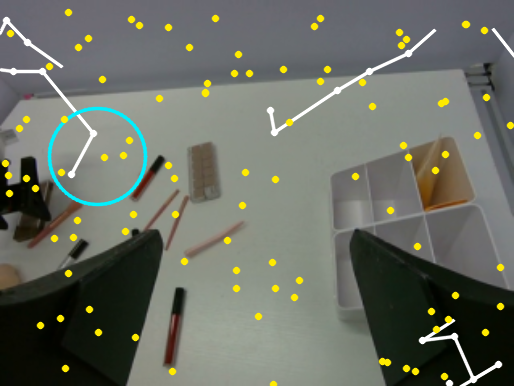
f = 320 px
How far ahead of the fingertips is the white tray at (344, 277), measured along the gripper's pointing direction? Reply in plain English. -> Approximately 11.1 cm.
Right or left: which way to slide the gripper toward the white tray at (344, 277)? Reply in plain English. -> The answer is right.
